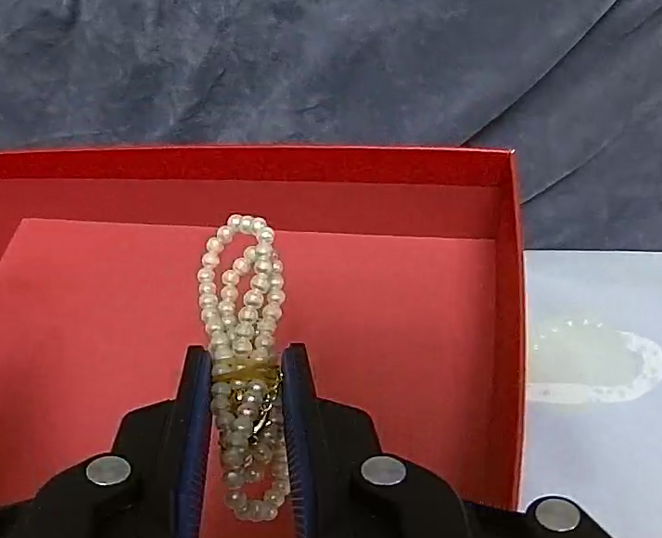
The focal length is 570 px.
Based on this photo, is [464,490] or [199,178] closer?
[464,490]

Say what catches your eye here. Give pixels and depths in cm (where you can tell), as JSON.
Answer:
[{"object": "bundled pearl bracelet", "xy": [245, 279]}, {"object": "red box", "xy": [245, 159], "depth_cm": 21.3}]

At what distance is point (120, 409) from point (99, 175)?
0.333ft

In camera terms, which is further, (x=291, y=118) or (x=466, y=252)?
(x=291, y=118)

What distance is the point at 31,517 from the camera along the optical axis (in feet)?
0.218

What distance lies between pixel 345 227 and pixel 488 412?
0.305ft

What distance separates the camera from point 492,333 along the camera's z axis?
20.0 cm

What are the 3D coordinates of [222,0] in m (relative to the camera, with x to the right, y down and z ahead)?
(-0.110, -0.284, 0.550)

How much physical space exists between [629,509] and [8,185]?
0.965 ft

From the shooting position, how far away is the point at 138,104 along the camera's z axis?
2.161 feet

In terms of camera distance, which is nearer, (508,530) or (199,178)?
(508,530)

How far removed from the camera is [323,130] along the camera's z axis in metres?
0.632

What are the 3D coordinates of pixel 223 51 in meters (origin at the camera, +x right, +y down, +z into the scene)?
(-0.115, -0.240, 0.591)

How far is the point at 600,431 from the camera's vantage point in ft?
0.583

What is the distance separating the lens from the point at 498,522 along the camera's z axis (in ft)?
0.259

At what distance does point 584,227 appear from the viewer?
65.0cm

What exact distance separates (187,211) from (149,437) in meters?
0.159

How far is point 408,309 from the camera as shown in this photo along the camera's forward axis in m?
0.211
